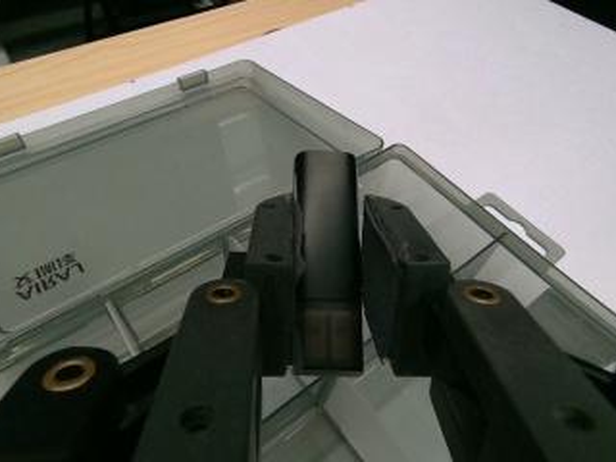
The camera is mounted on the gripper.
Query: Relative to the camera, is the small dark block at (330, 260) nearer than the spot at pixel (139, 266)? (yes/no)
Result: Yes.
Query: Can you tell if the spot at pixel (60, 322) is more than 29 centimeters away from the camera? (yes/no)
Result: No.
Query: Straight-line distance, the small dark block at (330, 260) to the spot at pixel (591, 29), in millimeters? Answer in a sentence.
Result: From the small dark block at (330, 260) to the spot at pixel (591, 29) it is 430 millimeters.
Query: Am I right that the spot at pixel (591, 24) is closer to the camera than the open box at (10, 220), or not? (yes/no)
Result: No.
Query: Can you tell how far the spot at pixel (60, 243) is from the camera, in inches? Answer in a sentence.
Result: The camera is separated from the spot at pixel (60, 243) by 7.5 inches.
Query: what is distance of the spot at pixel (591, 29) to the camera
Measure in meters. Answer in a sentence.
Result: Measured from the camera, the spot at pixel (591, 29) is 0.383 meters away.
